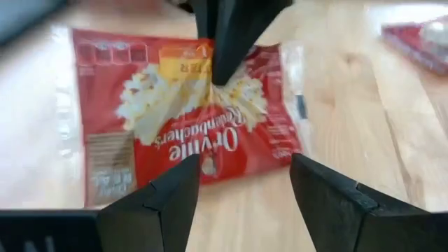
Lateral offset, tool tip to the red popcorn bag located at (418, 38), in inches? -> 8.9 right
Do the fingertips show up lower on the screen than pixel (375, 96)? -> yes
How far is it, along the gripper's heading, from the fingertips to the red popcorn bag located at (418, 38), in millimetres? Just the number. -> 202
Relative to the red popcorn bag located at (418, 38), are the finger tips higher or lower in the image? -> lower
